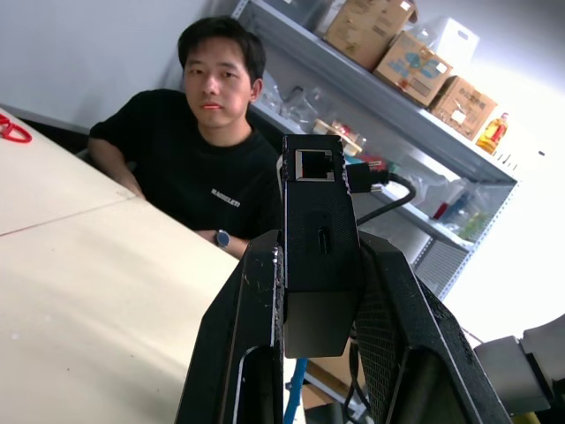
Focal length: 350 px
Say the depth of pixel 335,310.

around 8.9 cm

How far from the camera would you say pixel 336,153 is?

around 11.9 cm

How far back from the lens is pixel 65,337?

around 29.5 cm

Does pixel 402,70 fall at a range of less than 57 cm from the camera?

no

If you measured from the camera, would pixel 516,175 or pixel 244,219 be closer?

pixel 244,219

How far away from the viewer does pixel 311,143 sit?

around 12.1 cm

